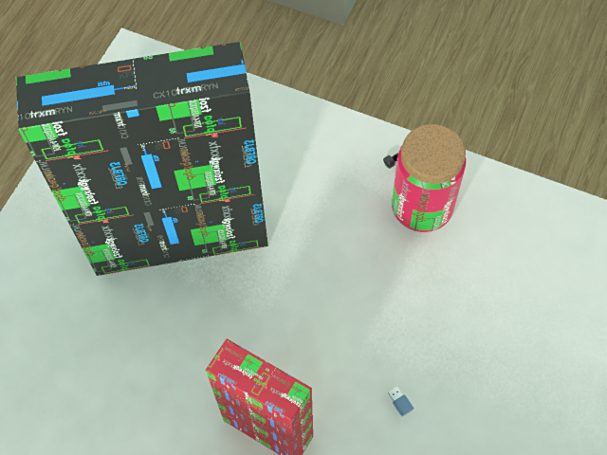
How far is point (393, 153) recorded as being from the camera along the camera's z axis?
3.757 feet

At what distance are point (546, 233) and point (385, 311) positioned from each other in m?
0.21

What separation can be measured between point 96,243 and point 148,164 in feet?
0.53

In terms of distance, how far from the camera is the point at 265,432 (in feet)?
3.04

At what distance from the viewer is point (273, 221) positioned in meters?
1.11

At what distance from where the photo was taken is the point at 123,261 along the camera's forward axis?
1.06 metres

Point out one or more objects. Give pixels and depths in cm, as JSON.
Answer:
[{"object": "box", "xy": [149, 155], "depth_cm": 87.3}, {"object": "jar", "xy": [428, 177], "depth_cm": 98.3}]

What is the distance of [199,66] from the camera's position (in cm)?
82.5

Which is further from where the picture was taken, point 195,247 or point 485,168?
point 485,168

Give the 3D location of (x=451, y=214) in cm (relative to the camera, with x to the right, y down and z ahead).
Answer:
(17.3, -1.5, 109.0)

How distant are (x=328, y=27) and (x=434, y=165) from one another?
135.3cm

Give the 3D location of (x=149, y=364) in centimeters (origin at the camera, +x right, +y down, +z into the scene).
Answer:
(-17.0, 15.1, 102.9)

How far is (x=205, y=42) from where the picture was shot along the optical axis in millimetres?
2259

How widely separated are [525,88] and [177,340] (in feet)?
4.57

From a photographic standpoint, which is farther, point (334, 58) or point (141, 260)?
point (334, 58)

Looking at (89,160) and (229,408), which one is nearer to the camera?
(89,160)

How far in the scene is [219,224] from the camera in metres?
1.02

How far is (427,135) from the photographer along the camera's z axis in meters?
1.00
